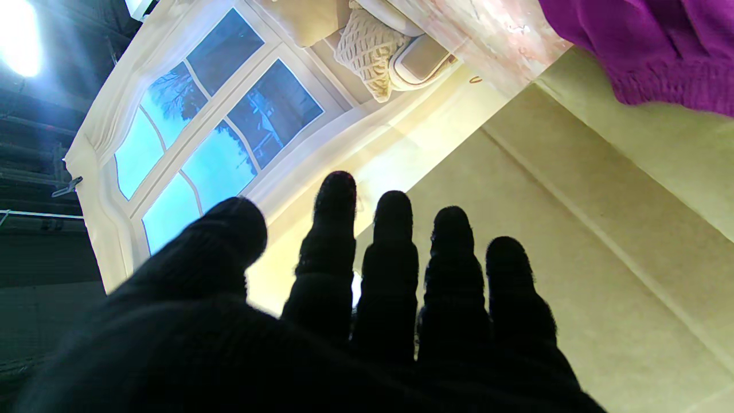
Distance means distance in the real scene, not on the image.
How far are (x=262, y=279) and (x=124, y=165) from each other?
65.0 cm

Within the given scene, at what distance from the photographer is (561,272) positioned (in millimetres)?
216

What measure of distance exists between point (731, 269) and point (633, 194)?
63mm

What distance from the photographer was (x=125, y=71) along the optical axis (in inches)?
39.95

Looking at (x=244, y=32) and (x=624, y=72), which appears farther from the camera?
(x=244, y=32)

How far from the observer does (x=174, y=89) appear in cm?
92.6

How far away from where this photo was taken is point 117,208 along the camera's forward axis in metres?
0.954

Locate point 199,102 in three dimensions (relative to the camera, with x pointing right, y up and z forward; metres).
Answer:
(-0.480, 0.280, 0.880)

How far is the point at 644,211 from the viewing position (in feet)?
0.656

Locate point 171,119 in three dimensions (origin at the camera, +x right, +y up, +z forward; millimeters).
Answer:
(-585, 245, 916)

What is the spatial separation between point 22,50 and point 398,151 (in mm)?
3788

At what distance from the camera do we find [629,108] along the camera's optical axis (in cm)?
21.4

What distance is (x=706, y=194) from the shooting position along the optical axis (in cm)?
18.8

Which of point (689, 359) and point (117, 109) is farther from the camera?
point (117, 109)

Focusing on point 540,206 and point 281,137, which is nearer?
point 540,206

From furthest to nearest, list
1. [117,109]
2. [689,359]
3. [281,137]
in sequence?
[117,109], [281,137], [689,359]

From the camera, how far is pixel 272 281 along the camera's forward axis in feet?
2.345

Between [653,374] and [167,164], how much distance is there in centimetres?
105.8

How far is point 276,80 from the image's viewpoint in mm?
796

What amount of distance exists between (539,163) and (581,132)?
35mm

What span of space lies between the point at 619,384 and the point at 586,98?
19.2cm

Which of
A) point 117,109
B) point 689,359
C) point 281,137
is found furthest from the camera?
point 117,109

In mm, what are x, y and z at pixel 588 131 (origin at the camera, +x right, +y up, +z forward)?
(157, 51, 225)
